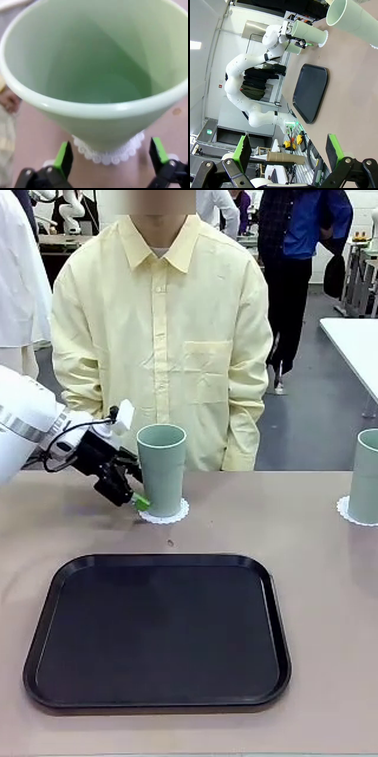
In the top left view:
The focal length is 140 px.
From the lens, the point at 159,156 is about 4 inches away.
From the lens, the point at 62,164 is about 4 inches away.
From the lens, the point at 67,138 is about 7 inches away.
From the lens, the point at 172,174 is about 3 inches away.
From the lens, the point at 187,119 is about 7 inches away.
